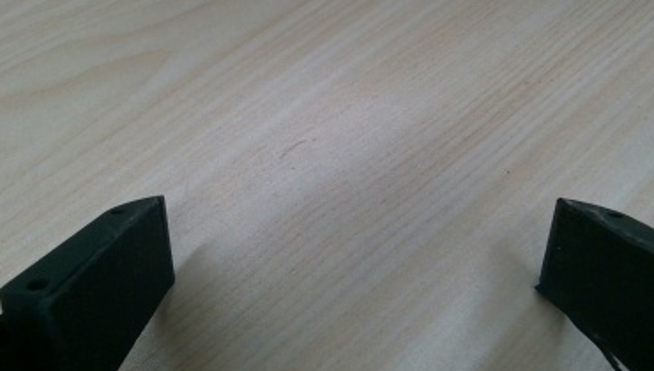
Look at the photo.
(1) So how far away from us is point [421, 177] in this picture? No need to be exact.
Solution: 11 centimetres
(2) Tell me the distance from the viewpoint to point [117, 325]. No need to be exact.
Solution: 7 centimetres
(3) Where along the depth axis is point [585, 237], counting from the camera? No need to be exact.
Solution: 8 centimetres
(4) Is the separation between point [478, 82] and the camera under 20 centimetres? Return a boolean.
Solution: true
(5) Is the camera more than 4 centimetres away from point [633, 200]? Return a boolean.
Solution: true
